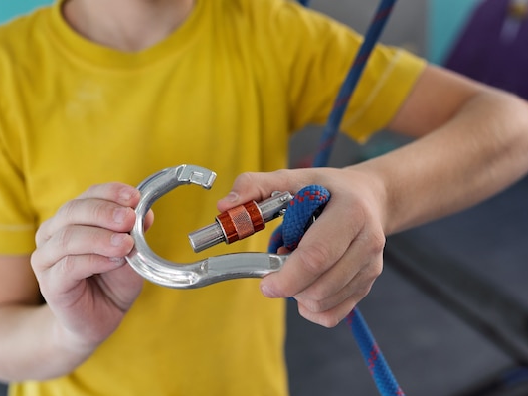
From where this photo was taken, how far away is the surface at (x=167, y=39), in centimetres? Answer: That's 83.5 cm.
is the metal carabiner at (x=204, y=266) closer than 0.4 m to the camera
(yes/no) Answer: no
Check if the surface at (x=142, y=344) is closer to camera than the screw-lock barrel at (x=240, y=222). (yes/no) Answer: no
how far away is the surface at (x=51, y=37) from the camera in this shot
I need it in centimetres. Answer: 82.8 cm.
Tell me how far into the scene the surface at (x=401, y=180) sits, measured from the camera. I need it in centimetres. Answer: About 72.0 cm.
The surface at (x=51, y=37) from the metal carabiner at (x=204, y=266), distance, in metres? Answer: Roughly 0.355 m.
